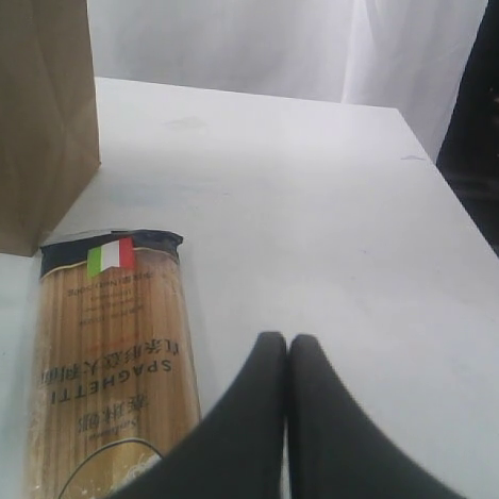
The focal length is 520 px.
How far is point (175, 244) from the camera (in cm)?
39.2
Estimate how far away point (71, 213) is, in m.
0.443
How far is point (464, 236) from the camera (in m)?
0.489
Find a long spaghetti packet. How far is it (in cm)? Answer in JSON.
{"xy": [115, 401], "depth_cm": 26.5}
